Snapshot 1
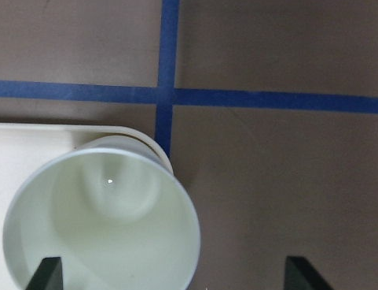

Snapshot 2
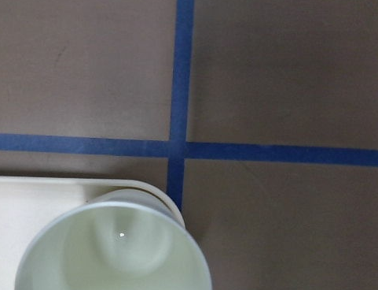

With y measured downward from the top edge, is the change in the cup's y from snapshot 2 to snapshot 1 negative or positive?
negative
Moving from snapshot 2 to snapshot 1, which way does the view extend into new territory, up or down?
down
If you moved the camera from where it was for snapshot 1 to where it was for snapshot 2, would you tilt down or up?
up
